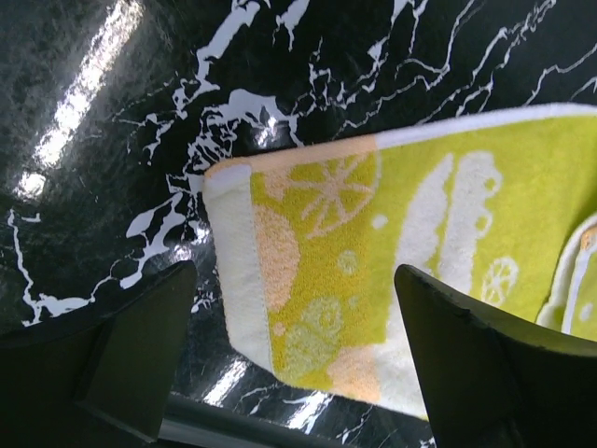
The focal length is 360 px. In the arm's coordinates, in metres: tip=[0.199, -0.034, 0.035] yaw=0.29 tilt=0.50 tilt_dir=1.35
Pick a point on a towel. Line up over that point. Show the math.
Towel: pixel (476, 200)
Going straight down, the gripper lands at: (282, 247)
Offset right in the image ≈ 0.104 m
Offset up in the image ≈ 0.015 m
Image right, in the arm's axes = (cos(yaw), sin(yaw)) = (cos(0.29), sin(0.29)) = (0.958, 0.286)
Image up, in the arm's axes = (-sin(yaw), cos(yaw)) = (-0.286, 0.958)
Move = offset right · image right + offset up · image up = 0.104 · (0.958, 0.286) + 0.015 · (-0.286, 0.958) = (0.095, 0.044) m
Target = tip + move = (0.199, -0.034) + (0.095, 0.044) = (0.294, 0.010) m
Distance to move = √(0.095² + 0.044²) = 0.105 m
Lined up already (within 0.02 m)? 0.105 ≥ 0.02, so no
